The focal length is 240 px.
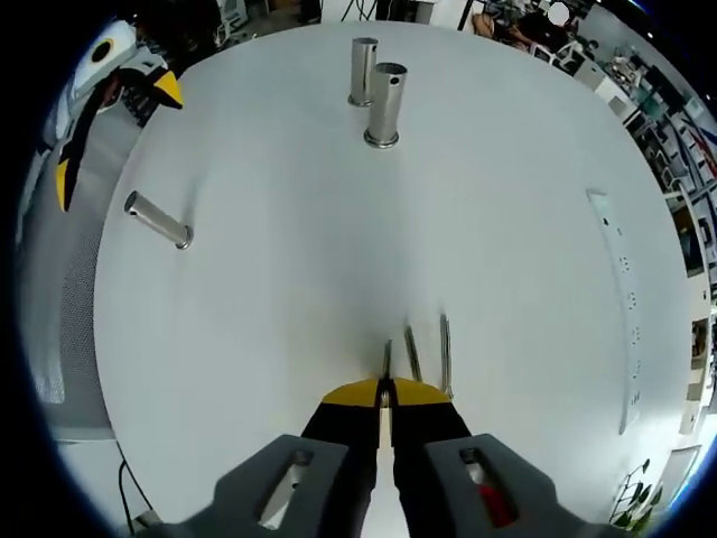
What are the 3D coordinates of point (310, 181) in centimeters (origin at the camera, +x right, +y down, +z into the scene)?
(-4.3, -6.3, 14.8)

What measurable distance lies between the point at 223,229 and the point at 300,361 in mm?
103

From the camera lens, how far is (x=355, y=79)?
5.72 inches

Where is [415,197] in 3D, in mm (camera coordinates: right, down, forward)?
(27, -50, 149)

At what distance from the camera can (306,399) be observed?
11.6 cm

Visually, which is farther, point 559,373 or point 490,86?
point 490,86

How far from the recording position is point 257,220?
0.459ft

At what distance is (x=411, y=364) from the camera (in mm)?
123

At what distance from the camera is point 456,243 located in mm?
142

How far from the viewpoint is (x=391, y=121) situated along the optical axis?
13.8 centimetres

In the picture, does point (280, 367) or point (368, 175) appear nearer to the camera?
point (280, 367)

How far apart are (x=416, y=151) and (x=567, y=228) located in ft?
0.481

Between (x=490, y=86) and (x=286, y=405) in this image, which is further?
(x=490, y=86)

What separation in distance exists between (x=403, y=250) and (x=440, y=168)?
0.237ft

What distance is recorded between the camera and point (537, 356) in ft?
0.415

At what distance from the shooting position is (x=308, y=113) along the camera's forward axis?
6.54 inches

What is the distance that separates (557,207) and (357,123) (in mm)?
186
